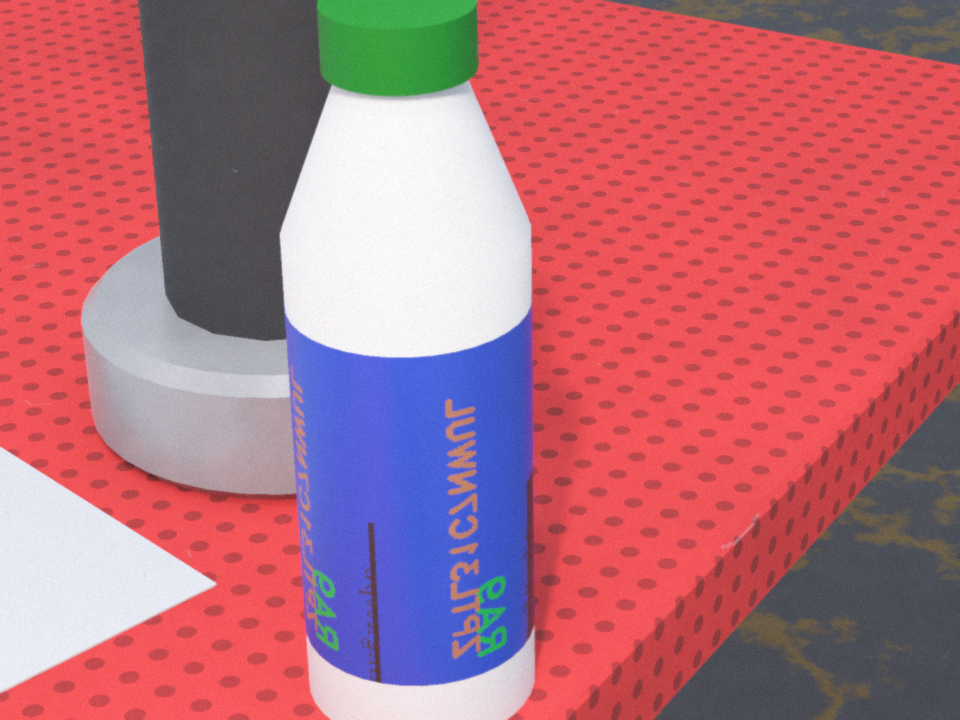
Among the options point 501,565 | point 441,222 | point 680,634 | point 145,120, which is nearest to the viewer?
point 441,222

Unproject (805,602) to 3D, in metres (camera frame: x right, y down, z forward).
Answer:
(0.288, 0.215, 2.004)

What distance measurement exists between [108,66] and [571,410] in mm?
311

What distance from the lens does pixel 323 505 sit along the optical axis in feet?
1.489

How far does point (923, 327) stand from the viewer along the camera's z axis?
2.087ft

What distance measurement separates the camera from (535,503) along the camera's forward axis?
0.557 metres

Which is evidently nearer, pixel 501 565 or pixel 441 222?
pixel 441 222

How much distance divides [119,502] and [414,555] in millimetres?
134

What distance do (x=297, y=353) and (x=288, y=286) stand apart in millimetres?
14

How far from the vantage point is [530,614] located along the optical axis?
47.8 cm

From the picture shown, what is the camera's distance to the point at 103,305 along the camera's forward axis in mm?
579

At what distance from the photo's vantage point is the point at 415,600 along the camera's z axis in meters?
0.455

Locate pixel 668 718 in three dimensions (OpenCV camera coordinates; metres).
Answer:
(0.155, 0.294, 1.859)

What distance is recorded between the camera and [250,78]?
0.528 metres

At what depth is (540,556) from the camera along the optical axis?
1.756 ft

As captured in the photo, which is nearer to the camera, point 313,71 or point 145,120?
point 313,71

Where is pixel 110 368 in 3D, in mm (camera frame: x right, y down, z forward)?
(-92, 2, 561)

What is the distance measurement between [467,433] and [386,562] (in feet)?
0.107

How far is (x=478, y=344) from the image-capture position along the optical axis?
43.3cm

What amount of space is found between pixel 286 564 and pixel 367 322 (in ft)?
0.404

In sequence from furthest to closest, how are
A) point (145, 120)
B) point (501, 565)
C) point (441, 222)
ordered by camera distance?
point (145, 120), point (501, 565), point (441, 222)

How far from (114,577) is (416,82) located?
0.171 m
